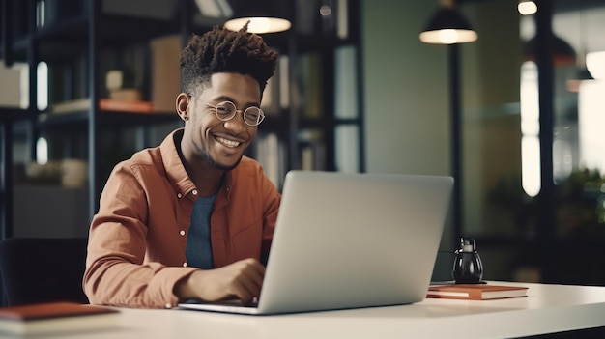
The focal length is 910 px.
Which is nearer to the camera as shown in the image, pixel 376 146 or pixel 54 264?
pixel 54 264

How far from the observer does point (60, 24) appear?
4.27 metres

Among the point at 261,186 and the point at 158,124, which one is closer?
the point at 261,186

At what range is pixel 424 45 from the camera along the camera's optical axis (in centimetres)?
556

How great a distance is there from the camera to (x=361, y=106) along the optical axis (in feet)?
17.4

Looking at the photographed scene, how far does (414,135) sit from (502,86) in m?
0.60

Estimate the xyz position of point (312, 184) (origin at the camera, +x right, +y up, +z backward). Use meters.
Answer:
(0.02, -0.02, -1.45)

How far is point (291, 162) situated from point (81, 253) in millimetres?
2745

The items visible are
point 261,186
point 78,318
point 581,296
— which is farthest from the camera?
point 261,186

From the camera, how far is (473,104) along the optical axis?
17.7ft

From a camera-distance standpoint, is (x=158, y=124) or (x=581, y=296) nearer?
(x=581, y=296)

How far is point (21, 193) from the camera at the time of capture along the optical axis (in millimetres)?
4254

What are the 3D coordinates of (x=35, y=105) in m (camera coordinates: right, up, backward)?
(-1.33, 0.32, -4.55)

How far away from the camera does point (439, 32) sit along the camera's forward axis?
4309 millimetres

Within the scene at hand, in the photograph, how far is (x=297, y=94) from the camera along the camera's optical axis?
501 cm

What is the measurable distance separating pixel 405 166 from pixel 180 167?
349 cm

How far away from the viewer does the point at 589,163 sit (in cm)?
487

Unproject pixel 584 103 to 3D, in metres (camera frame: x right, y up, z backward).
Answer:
(1.51, 0.35, -4.89)

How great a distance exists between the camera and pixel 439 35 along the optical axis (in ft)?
14.2

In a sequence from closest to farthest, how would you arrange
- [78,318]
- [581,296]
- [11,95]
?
1. [78,318]
2. [581,296]
3. [11,95]

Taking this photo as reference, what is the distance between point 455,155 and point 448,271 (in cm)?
70

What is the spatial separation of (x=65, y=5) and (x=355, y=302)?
308cm

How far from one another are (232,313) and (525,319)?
20.7 inches
